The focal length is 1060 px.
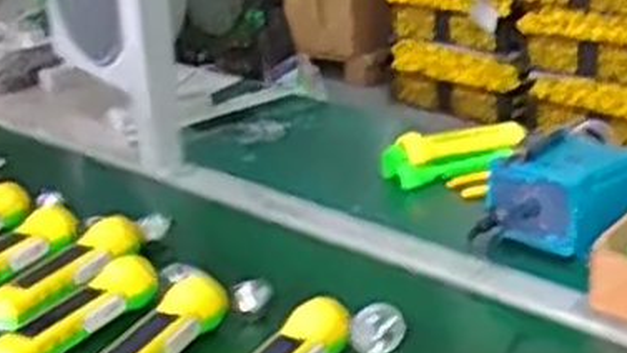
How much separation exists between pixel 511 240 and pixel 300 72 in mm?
947

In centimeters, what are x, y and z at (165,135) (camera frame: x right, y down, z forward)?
(-19.5, -5.5, 147.5)

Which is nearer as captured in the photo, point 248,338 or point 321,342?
point 321,342

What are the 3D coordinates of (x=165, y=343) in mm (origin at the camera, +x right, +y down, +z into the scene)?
(-124, 143, 944)

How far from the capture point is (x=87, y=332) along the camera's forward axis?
1010 millimetres

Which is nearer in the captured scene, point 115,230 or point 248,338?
point 248,338

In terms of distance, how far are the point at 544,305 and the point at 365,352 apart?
0.193 metres

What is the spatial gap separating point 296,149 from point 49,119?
1.594 feet

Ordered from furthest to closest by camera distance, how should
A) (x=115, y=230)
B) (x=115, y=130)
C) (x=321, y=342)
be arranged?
(x=115, y=130) → (x=115, y=230) → (x=321, y=342)

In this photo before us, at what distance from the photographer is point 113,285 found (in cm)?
106.4

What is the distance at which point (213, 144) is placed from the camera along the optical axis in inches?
57.23

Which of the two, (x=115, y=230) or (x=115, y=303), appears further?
(x=115, y=230)

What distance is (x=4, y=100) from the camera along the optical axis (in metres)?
1.727

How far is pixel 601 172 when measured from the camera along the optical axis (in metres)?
1.082

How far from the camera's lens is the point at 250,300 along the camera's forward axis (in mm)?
1025

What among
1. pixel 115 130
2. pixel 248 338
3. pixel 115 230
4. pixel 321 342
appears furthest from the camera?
pixel 115 130

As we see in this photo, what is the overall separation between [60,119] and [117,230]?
0.635 m

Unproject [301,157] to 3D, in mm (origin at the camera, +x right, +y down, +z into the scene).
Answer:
(-14, -26, 1460)

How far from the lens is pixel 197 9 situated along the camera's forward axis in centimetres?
214.7

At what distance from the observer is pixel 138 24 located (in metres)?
1.467

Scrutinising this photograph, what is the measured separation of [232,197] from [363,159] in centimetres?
30.3

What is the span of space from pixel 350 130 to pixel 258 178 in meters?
0.204

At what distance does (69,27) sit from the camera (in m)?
1.716
